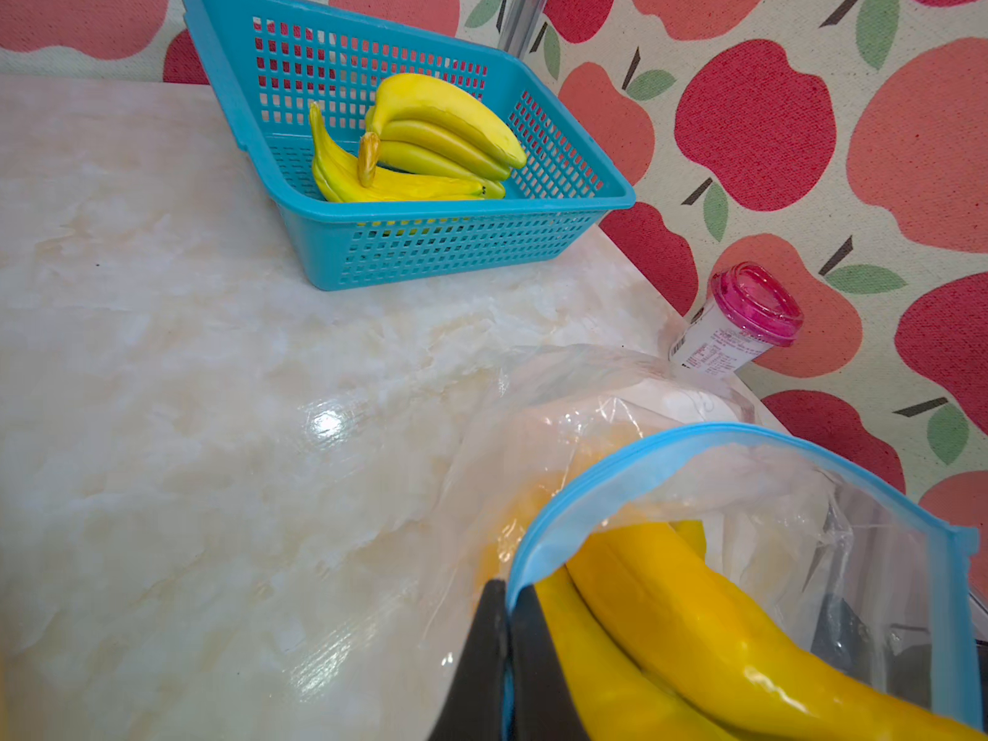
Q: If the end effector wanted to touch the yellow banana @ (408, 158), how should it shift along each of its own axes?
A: 104 mm left, 71 mm up, 407 mm forward.
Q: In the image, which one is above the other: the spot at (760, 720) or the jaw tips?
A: The jaw tips.
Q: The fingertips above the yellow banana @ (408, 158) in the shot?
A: No.
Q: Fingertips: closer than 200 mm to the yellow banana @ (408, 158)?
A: No.
